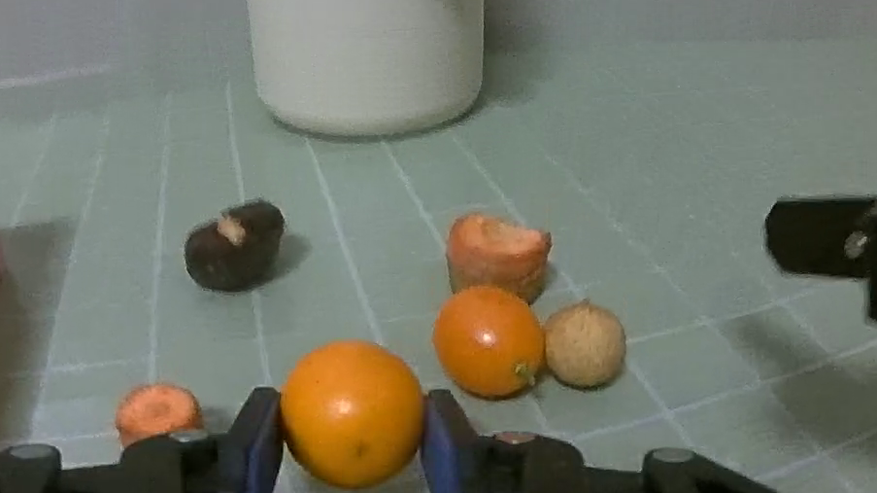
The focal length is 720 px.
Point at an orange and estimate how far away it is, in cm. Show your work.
Pixel: (349, 402)
Opposite edges: (352, 341), (352, 487)
Size in the image = 487 - 341 = 146 px
Real size: about 3.0 cm
Distance = focal length * real size / size in the image = 720 * 3.0 / 146 = 14.8 cm
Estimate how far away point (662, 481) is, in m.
0.087
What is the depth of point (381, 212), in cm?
30.8
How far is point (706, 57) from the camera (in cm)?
48.4
